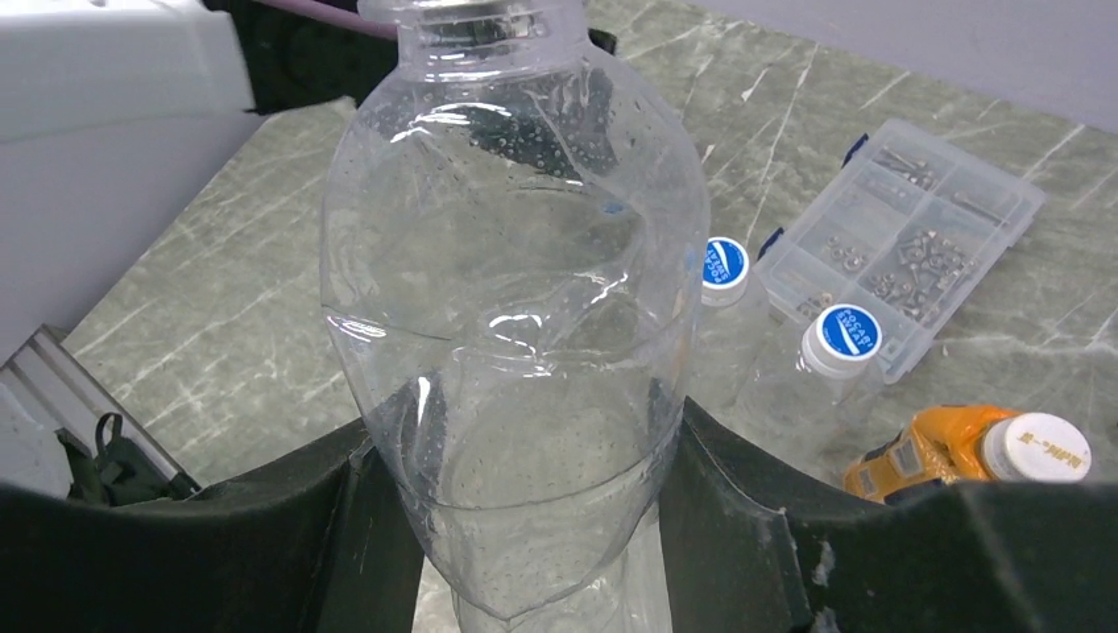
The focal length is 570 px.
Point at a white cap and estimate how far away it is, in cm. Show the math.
Pixel: (840, 343)
Endpoints: (816, 371), (867, 312)
Span in the image = sqrt((867 - 816)^2 + (371 - 312)^2) = 78 px
True span: about 3.6 cm
Depth = focal length * true span / span in the image = 570 * 3.6 / 78 = 26.3 cm
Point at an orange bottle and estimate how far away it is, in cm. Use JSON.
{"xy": [984, 442], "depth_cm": 24.5}
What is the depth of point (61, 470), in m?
0.405
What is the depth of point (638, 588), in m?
0.427
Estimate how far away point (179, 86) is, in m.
0.261
